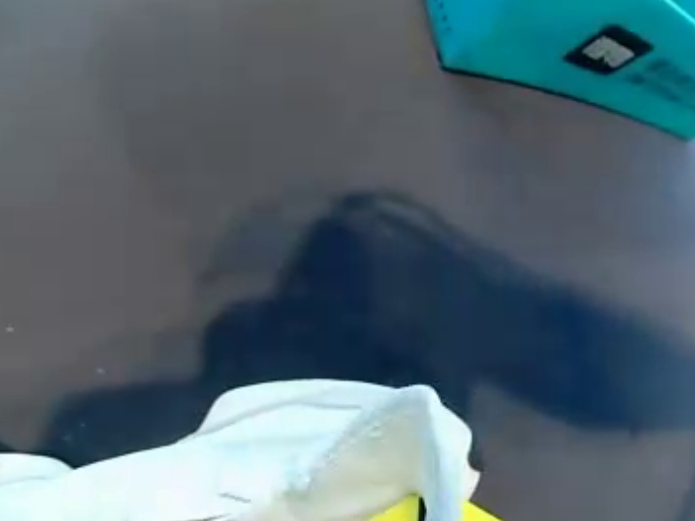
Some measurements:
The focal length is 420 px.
For this image, is the spot at pixel column 289, row 107 less than 51 cm away from the camera? True or false?
Answer:
true
What's the depth of the spot at pixel column 362, row 87 in this frame in centimetres?
Answer:
25.4 cm
Could you tell me how far apart the spot at pixel column 559, row 129 and the spot at pixel column 228, row 413 really are in centimetres?
Answer:
31.0 cm
How much depth separates the spot at pixel column 228, row 413 from the spot at pixel column 559, row 129 in centimetres?
Answer:
12.0 cm
How far away from the viewer does the spot at pixel column 318, row 490 sit in centimetres?
Answer:
11.9 cm
Guess how far the spot at pixel column 194, row 218 is from the lens. Give it in centimetres.
Answer:
20.8 cm
What's the distance from my viewpoint to the spot at pixel column 141, row 147 in centimetres?
Answer:
21.0 cm
